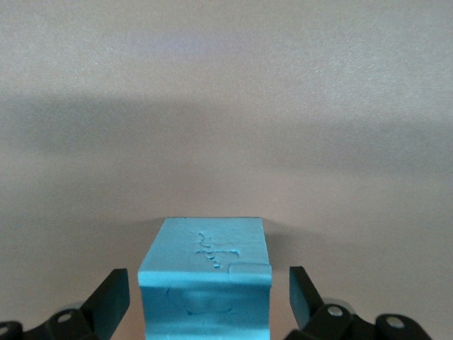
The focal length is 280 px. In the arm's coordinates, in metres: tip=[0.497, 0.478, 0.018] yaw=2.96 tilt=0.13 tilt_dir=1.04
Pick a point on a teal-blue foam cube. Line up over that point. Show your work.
Teal-blue foam cube: pixel (205, 273)
Where the gripper would land: (210, 270)
Error right in the image ≈ 0.003 m
Error up in the image ≈ 0.025 m
Image right, in the arm's axes = (cos(yaw), sin(yaw)) = (cos(2.96), sin(2.96)) = (-0.984, 0.181)
Image up, in the arm's axes = (-sin(yaw), cos(yaw)) = (-0.181, -0.984)
Move = error right × image right + error up × image up = 0.003 × (-0.984, 0.181) + 0.025 × (-0.181, -0.984) = (-0.007, -0.024) m
Goal = tip + move = (0.497, 0.478) + (-0.007, -0.024) = (0.490, 0.454) m
Distance to move = √((-0.007)² + (-0.024)²) = 0.025 m
Lined up already (within 0.02 m)? 0.025 ≥ 0.02, so no
